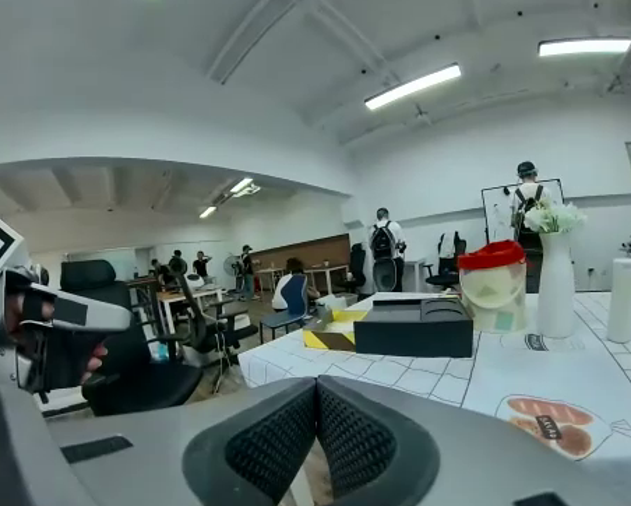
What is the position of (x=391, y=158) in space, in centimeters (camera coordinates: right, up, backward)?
(141.4, 179.1, -370.6)

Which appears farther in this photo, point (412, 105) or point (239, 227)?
point (239, 227)

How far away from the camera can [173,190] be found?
519.6cm

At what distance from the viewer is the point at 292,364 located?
43.7 centimetres

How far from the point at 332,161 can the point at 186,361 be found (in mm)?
3812

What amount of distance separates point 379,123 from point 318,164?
1.341 m

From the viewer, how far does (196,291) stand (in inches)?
101.22

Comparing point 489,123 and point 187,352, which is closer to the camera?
point 187,352

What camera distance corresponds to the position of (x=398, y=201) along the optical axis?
145.04 inches

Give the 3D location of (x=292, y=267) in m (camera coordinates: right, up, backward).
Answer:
(-0.618, -0.387, -5.601)

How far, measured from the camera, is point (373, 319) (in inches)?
19.64

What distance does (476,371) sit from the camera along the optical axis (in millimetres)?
290

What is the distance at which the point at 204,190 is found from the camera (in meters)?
5.513

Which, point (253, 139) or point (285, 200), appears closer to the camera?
point (253, 139)

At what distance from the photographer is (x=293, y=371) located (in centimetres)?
40.3

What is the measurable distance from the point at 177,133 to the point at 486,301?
2817mm

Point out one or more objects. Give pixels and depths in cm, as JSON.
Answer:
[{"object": "container", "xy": [420, 329], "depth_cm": 38.7}]

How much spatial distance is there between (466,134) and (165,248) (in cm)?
799.9
